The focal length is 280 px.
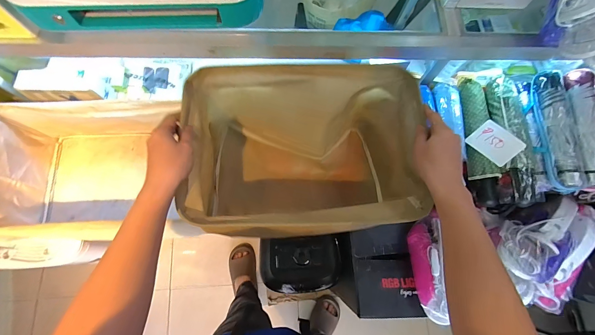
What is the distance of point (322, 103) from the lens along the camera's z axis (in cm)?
54.5

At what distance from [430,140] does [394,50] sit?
0.756 feet

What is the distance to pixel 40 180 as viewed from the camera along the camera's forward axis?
716 mm

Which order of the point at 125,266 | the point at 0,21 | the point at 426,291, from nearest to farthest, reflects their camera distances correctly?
the point at 125,266
the point at 0,21
the point at 426,291

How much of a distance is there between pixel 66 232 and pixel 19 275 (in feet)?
3.645

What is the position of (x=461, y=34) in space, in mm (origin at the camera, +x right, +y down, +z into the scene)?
(320, -258, 543)

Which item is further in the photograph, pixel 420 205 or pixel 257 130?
pixel 257 130

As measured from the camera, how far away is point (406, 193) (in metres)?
0.533

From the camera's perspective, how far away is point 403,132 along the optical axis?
54.1 cm

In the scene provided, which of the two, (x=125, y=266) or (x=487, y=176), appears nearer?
(x=125, y=266)

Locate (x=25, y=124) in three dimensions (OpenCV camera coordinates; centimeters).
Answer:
(-66.0, -10.4, 67.6)

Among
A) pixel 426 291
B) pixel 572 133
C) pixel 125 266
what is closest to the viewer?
pixel 125 266

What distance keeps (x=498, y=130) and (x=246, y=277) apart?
1.108 metres

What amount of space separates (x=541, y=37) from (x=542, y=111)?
0.493ft

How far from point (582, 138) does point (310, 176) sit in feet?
1.860

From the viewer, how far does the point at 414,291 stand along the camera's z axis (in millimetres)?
701

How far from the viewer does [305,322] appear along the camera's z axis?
0.584 meters

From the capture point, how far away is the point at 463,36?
0.541 m

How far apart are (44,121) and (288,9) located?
773 millimetres

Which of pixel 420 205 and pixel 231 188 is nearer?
pixel 420 205

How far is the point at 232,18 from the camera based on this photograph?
476mm

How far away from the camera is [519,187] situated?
1.812 feet

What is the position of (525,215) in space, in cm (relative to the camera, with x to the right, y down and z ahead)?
(57.2, 12.1, 70.2)
